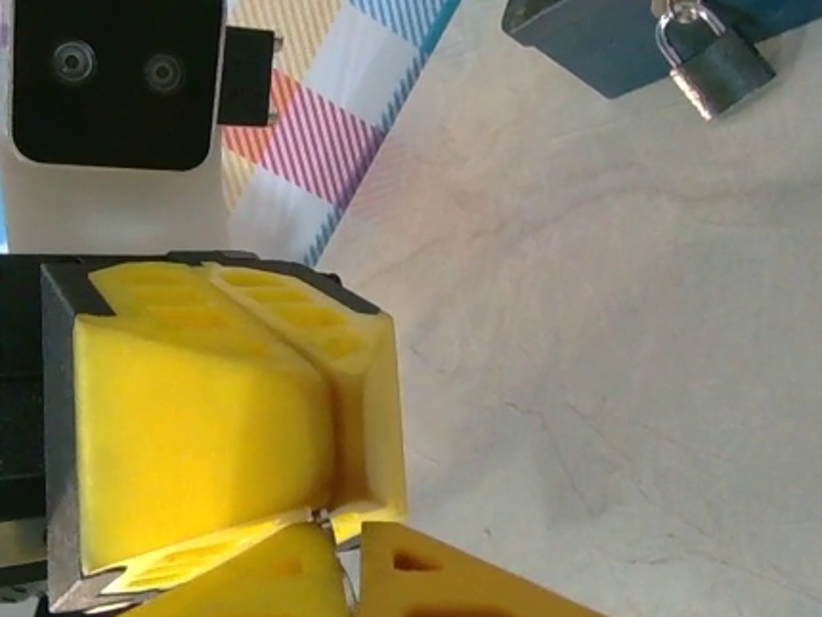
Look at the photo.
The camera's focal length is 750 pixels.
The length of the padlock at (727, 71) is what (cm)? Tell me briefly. Lengthwise, the padlock at (727, 71) comes in at around 4.8 cm.
